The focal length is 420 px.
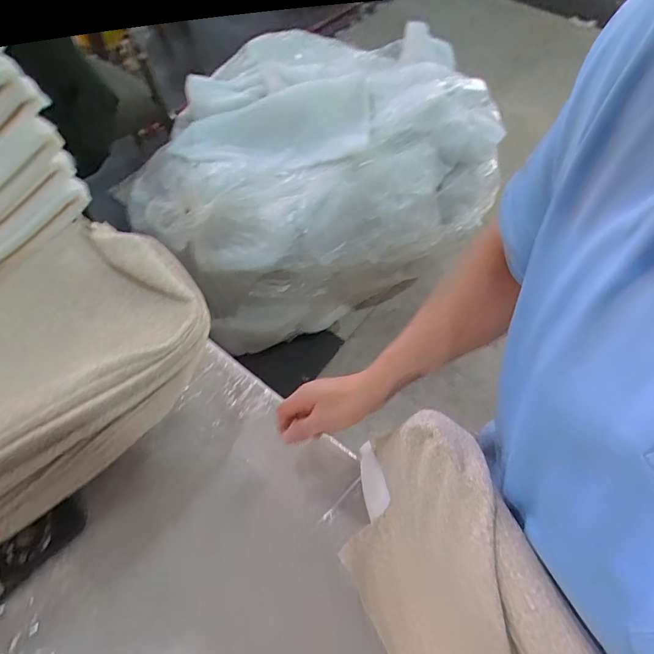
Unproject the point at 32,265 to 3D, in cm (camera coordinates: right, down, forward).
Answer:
(-39.1, -8.2, 55.6)

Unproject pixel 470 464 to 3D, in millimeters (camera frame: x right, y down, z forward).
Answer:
(134, 128, 389)

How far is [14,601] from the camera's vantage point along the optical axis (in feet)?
1.595

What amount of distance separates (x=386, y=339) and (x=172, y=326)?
1075 millimetres

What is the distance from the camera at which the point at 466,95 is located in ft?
3.863

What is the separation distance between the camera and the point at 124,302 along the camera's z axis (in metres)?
0.550

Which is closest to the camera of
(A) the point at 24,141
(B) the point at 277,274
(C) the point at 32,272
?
(C) the point at 32,272

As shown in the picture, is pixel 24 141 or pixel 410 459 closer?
pixel 410 459

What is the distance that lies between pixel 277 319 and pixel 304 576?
31.61 inches

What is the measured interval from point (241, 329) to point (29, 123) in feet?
2.340

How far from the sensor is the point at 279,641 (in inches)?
19.16

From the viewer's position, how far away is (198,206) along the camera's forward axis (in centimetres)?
107.9

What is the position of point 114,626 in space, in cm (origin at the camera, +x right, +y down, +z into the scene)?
(-24.1, 33.9, 47.4)

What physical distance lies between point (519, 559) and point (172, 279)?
50.1 cm

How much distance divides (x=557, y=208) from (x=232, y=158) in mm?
1044

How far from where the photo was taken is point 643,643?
23.5 centimetres

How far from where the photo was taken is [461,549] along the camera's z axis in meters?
0.375

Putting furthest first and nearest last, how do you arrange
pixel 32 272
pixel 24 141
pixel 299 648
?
1. pixel 24 141
2. pixel 32 272
3. pixel 299 648

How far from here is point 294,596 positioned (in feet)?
1.675

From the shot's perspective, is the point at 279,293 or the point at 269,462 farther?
the point at 279,293

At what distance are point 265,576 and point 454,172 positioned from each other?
109.8 centimetres

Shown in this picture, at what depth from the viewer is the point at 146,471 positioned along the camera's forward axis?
1.843 feet

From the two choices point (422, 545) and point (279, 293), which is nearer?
point (422, 545)
